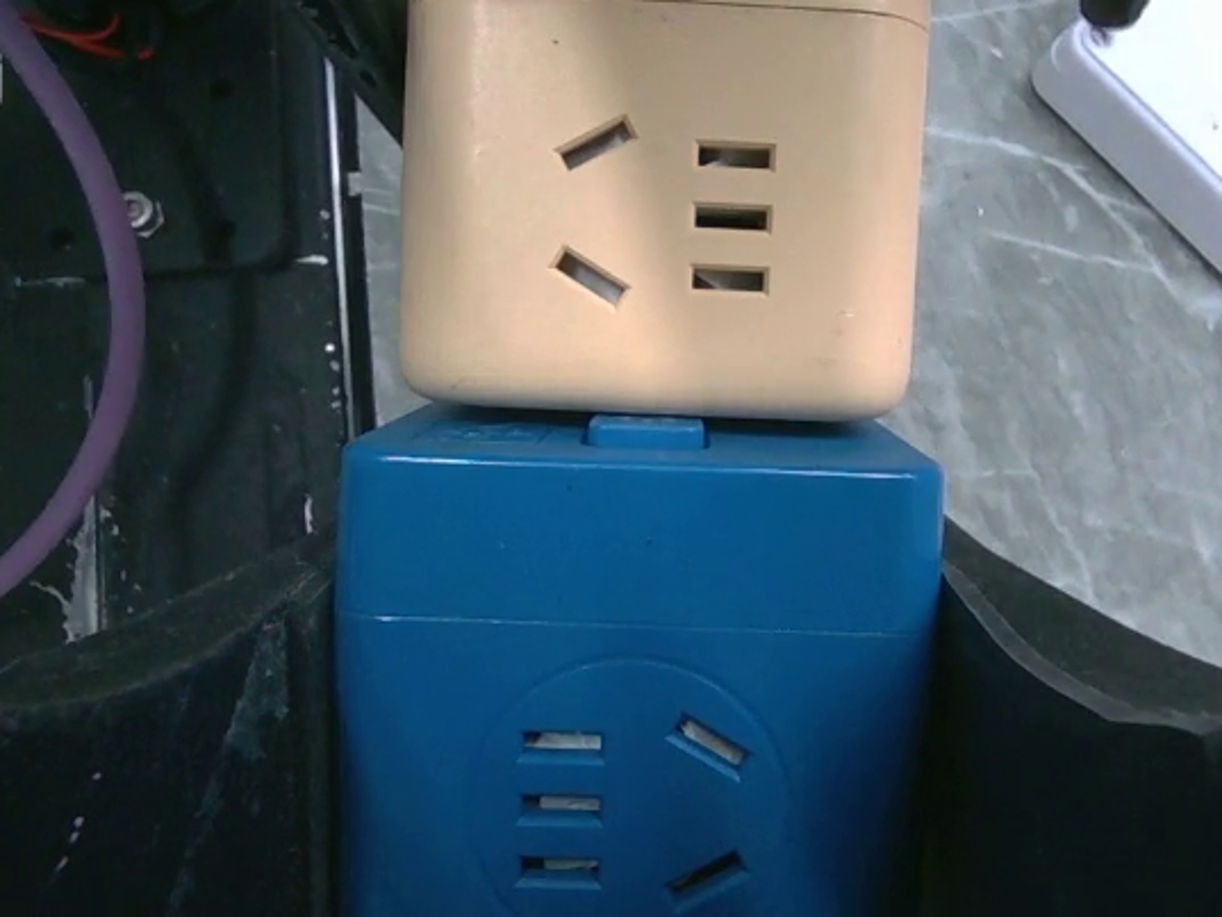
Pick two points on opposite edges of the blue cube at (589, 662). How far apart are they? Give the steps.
Real size: about 5.6 cm
Edges: (340, 662), (927, 662)
Size in the image = 927 - 340 = 587 px
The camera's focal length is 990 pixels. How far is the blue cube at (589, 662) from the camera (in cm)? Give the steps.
Distance from the camera = focal length * real size / size in the image = 990 * 5.6 / 587 = 9.4 cm
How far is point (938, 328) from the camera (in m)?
0.300
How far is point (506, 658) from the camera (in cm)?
9.3
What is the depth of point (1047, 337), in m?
0.306
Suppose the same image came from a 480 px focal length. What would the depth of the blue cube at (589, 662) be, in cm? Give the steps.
Distance from the camera = focal length * real size / size in the image = 480 * 5.6 / 587 = 4.6 cm
